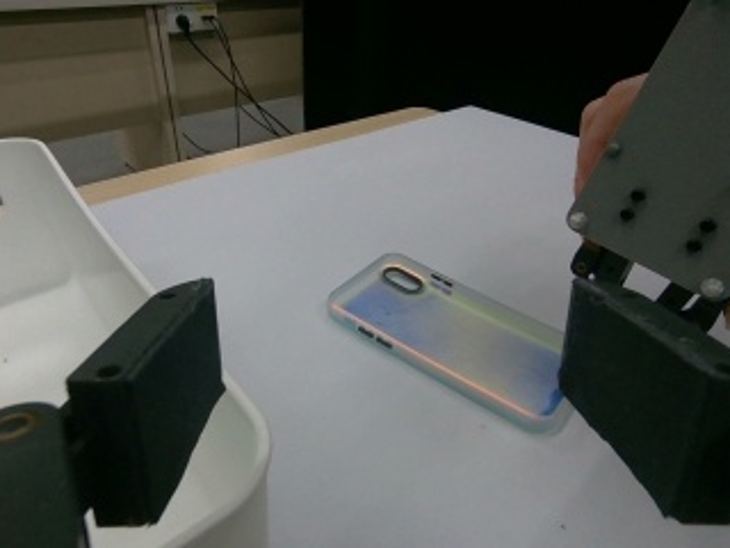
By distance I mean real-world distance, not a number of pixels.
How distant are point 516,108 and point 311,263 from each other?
101.3cm

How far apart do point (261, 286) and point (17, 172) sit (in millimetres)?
156

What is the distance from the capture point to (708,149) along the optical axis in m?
0.146

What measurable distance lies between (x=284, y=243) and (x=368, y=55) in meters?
1.225

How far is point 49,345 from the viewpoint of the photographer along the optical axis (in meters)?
0.272

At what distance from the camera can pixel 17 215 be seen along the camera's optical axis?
11.37 inches

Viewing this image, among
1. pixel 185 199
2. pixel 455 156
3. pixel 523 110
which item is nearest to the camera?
pixel 185 199

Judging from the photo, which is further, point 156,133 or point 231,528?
point 156,133

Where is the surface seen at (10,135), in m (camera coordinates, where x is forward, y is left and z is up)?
(1.385, 1.018, 0.396)

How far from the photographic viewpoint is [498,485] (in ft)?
0.711

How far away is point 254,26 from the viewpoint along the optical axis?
1677 millimetres

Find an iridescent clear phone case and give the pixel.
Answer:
(452, 336)

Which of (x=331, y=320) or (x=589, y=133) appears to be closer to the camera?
(x=589, y=133)

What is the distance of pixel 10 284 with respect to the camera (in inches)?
11.77

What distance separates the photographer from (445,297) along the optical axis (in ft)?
1.079

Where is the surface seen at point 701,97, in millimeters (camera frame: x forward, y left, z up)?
(143, -96, 51)

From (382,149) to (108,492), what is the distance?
1.711 ft

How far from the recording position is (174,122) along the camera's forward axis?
1.661 m
